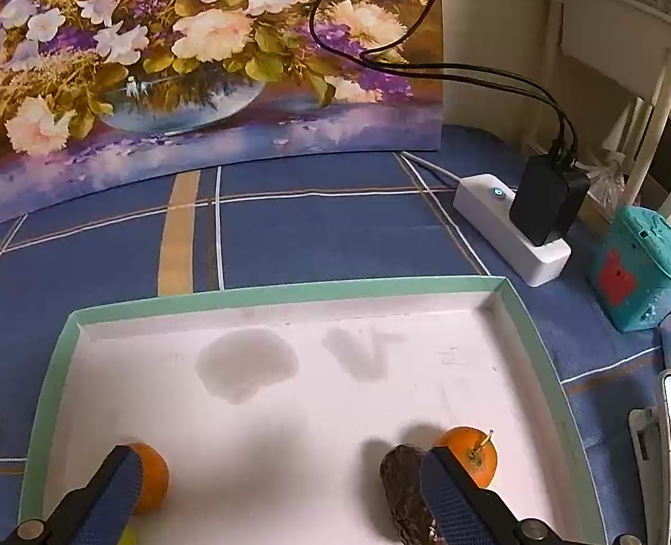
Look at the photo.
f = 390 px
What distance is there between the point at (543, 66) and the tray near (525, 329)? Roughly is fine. Around 0.44m
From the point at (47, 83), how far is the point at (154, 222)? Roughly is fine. Around 0.21m
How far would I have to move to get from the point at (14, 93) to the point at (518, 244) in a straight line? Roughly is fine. Around 0.51m
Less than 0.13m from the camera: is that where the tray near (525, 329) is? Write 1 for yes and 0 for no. 0
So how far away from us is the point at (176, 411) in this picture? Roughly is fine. Around 0.19m
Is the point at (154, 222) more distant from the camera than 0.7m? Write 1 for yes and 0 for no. 0
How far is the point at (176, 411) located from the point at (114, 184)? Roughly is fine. Around 0.29m
